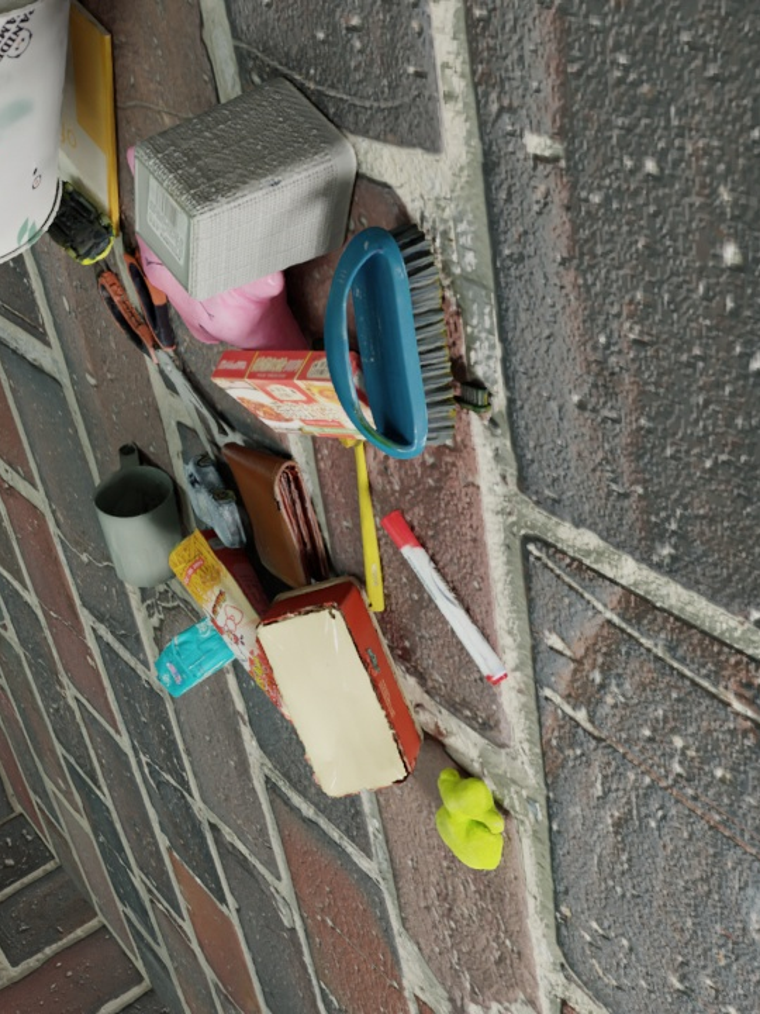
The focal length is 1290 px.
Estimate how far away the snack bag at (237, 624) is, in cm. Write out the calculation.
Opposite edges: (171, 553), (292, 719)
Real span parallel to the image plane ≈ 19.3 cm
Span in the image = √((292 - 171)² + (719 - 553)²) = 205 px
Depth = focal length × real span / span in the image = 1290 × 19.3 / 205 = 121.4 cm
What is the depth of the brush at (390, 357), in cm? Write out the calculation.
Opposite edges: (374, 226), (404, 460)
Real span parallel to the image plane ≈ 14.3 cm
Span in the image = √((404 - 374)² + (460 - 226)²) = 236 px
Depth = focal length × real span / span in the image = 1290 × 14.3 / 236 = 78.2 cm
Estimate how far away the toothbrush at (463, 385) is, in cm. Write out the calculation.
Opposite edges: (318, 340), (489, 410)
Real span parallel to the image plane ≈ 12.3 cm
Span in the image = √((489 - 318)² + (410 - 340)²) = 185 px
Depth = focal length × real span / span in the image = 1290 × 12.3 / 185 = 85.8 cm
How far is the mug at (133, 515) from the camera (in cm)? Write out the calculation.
Opposite edges: (123, 444), (161, 585)
Real span parallel to the image plane ≈ 15.5 cm
Span in the image = √((161 - 123)² + (585 - 444)²) = 146 px
Depth = focal length × real span / span in the image = 1290 × 15.5 / 146 = 137.0 cm
